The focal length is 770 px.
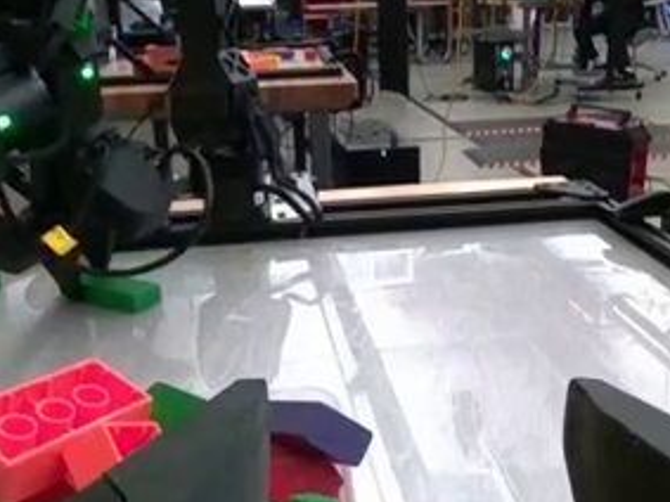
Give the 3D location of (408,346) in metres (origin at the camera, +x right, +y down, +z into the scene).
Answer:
(0.050, 0.066, 0.534)

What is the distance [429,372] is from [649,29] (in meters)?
4.704

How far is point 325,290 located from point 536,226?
0.259 metres

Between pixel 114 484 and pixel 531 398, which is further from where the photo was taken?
pixel 531 398

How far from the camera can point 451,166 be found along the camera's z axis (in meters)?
3.223

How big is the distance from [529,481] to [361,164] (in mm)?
1991

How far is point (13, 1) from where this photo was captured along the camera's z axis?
491mm

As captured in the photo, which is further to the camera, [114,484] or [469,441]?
[469,441]

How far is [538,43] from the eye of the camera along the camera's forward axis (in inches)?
178.67

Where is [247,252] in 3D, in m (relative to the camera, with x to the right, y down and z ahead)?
(-0.083, 0.002, 0.742)

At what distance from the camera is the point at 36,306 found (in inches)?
24.69

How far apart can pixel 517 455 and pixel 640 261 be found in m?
0.337

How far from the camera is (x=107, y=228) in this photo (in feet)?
1.848

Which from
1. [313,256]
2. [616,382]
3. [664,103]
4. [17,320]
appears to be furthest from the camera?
[664,103]

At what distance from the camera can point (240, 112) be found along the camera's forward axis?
716 millimetres

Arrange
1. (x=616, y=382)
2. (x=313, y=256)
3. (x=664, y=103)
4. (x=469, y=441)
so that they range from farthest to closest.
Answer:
(x=664, y=103) → (x=313, y=256) → (x=616, y=382) → (x=469, y=441)

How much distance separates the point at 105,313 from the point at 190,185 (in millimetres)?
232

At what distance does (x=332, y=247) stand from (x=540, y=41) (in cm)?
423.9

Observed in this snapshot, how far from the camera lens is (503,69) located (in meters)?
4.524

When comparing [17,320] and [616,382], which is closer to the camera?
[616,382]

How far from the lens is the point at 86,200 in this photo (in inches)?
21.36

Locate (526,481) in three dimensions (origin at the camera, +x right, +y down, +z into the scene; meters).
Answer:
(0.095, 0.114, 0.381)

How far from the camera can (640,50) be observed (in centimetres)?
467.0
